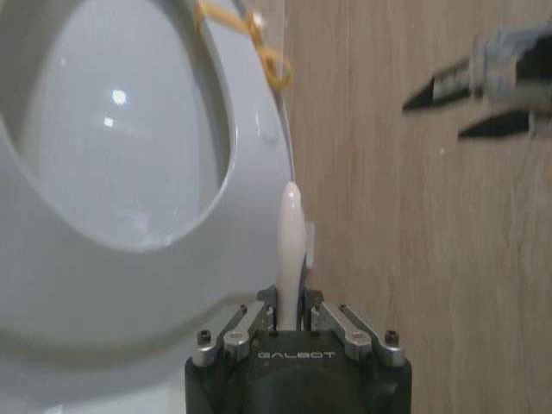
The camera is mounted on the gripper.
Is point (535, 318) or is point (251, 136) the farther one from the camera?
[A] point (251, 136)
[B] point (535, 318)
B
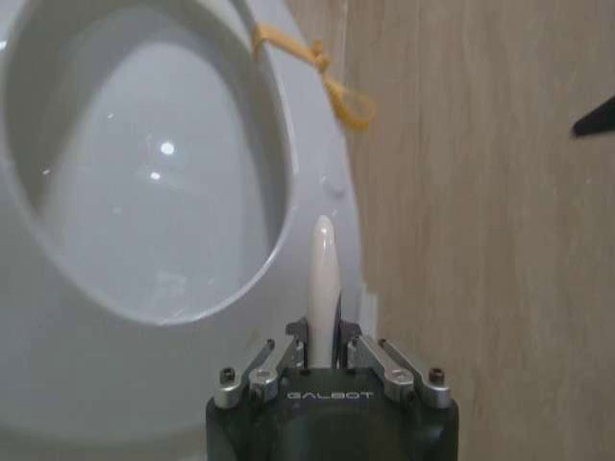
Is point (140, 240) or is point (233, 197) the farther one from the camera?
[A] point (233, 197)
[B] point (140, 240)
A
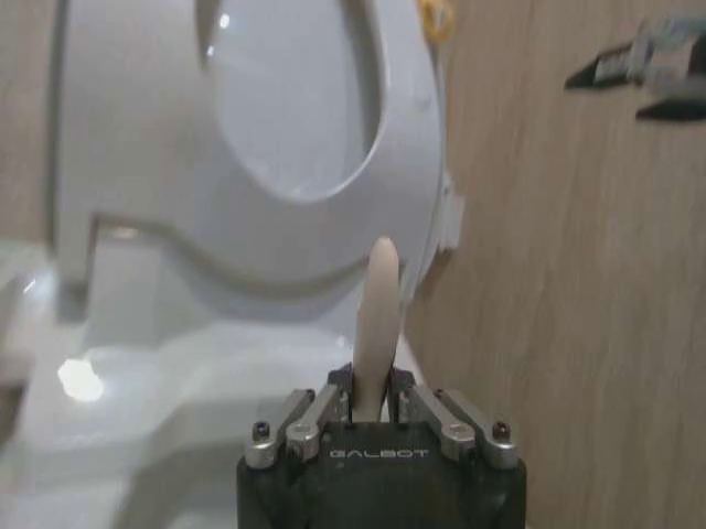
Is point (445, 270) or is point (174, 271) the farther one from the camera?
[A] point (445, 270)
[B] point (174, 271)
A
